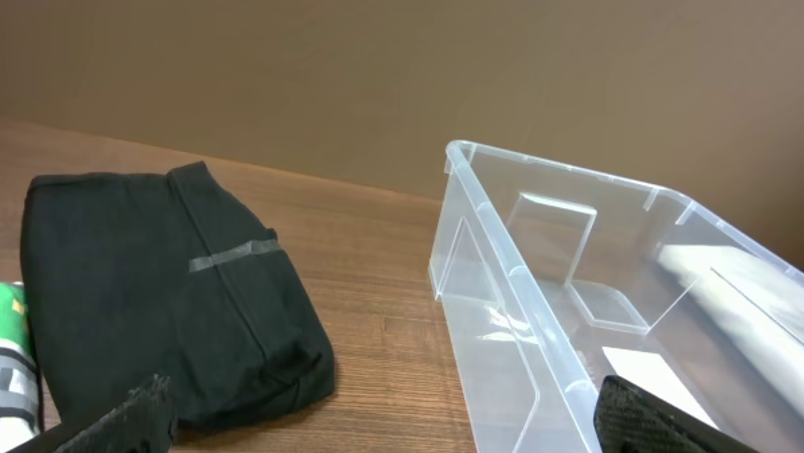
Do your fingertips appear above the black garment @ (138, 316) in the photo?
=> No.
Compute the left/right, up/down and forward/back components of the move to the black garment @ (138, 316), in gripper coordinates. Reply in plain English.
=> Go 15.7 centimeters left, 8.9 centimeters down and 15.3 centimeters forward.
